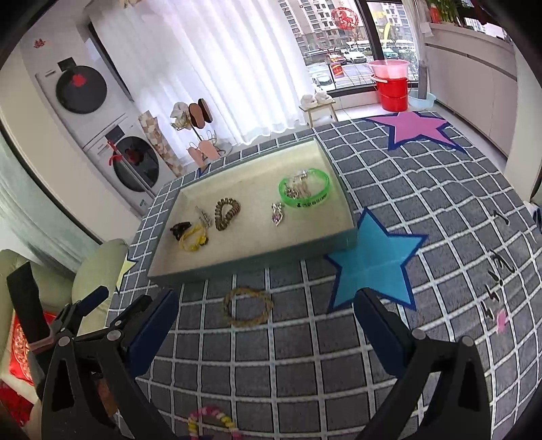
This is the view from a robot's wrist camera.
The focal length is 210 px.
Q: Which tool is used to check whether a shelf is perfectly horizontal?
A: A spirit level
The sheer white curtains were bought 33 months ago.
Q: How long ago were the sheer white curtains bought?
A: 33 months ago
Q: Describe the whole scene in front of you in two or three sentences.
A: I am looking down at a dark surface with a pale grid pattern, where a shallow tray holds several pieces of jewellery and more bands lie outside it. Two star shapes, one blue and one pink, are also on the surface. Behind it are sheer white curtains, a window looking onto a street with buildings, and a red bucket, and black gripper parts show at the bottom of the view.
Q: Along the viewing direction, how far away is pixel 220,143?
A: That's 187.3 cm.
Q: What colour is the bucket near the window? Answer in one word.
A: Red
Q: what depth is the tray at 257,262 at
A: Looks like 22.9 cm.
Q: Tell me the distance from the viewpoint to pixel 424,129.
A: That's 28.6 cm.
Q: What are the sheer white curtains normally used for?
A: They are used to soften daylight and give some privacy at a window.
